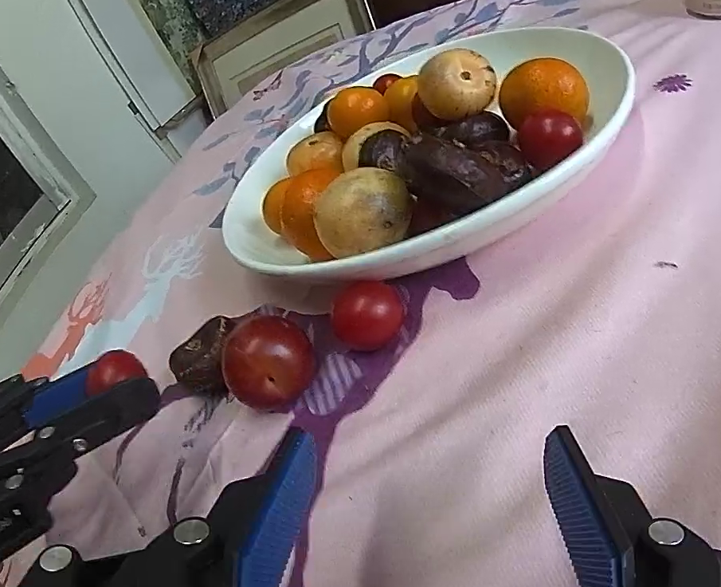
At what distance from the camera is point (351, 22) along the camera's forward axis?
3.758 ft

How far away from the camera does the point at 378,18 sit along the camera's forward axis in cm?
114.4

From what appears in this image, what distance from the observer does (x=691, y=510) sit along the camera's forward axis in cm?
10.0

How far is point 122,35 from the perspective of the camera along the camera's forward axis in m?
1.265

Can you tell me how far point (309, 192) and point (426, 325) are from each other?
84mm

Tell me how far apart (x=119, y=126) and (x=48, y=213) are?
33.6 centimetres

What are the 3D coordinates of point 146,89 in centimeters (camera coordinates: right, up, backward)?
(-70.0, 64.4, -137.1)

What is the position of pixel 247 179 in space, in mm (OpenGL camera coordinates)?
(-81, 80, -334)

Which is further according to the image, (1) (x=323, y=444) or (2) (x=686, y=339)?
(1) (x=323, y=444)

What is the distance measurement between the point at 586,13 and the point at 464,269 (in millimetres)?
327

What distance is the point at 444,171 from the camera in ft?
0.556

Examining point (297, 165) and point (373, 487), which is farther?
point (297, 165)

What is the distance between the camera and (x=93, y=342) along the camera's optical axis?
1.224 feet

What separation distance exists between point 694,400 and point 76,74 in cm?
158.5

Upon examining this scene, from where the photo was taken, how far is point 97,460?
0.866 feet

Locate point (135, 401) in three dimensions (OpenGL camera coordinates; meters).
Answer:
(-0.088, -0.040, -0.171)

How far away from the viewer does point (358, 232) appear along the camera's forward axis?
0.192m

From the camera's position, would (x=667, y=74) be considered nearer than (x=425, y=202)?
No

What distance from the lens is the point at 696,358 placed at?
12.9 centimetres

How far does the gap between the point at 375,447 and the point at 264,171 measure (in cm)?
23.3

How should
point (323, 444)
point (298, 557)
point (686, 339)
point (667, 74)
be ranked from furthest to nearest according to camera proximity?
point (667, 74), point (323, 444), point (298, 557), point (686, 339)

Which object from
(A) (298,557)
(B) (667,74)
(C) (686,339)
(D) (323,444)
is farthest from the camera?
(B) (667,74)

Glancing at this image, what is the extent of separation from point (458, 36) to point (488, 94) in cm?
28.1
